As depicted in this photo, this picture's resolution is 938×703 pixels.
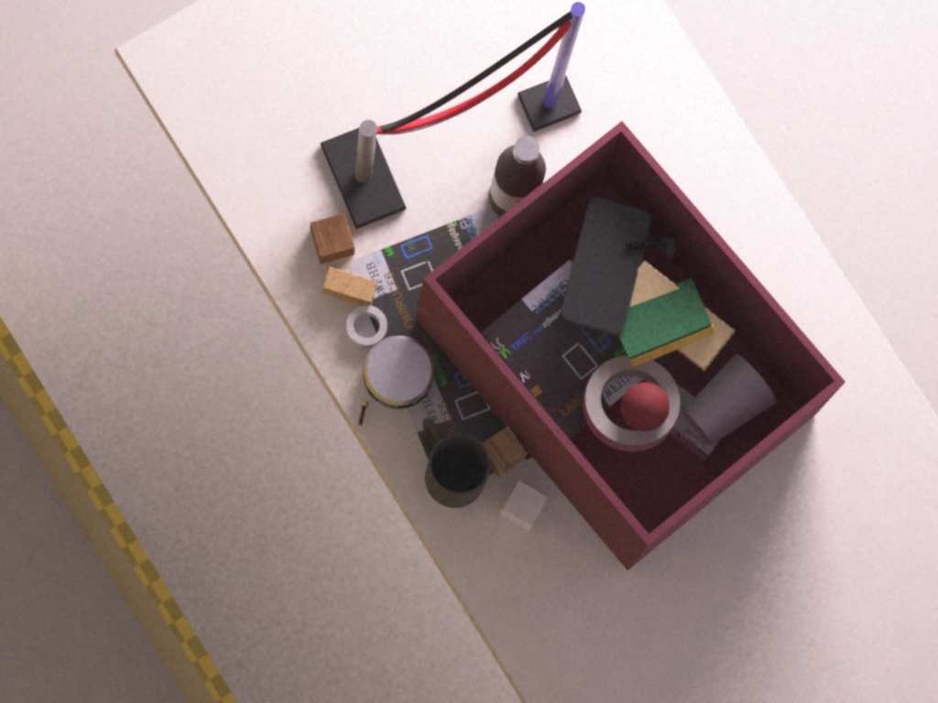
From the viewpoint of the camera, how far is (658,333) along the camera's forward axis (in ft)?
12.53

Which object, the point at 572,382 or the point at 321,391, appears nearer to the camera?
the point at 572,382

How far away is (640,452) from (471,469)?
0.21 meters

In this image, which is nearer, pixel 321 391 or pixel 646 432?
pixel 646 432

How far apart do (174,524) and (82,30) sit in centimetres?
72.5

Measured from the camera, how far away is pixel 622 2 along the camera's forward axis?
4.08 meters

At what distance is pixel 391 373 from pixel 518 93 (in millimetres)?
389

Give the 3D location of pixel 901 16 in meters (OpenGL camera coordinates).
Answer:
(0.628, 0.487, -4.761)

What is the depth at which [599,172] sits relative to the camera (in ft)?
13.05

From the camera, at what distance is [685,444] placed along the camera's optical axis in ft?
12.98

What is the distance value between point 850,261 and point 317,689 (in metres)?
0.97

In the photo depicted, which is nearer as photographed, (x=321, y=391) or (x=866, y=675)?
(x=866, y=675)

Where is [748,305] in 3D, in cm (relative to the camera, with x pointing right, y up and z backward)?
(32.9, 5.4, -386.5)

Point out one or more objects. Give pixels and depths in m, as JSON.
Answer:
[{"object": "ball", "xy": [645, 406], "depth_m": 3.783}]

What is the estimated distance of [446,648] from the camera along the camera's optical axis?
14.901 ft

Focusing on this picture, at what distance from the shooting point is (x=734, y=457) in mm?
3972

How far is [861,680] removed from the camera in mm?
3931

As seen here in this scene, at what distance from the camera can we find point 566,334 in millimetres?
3876
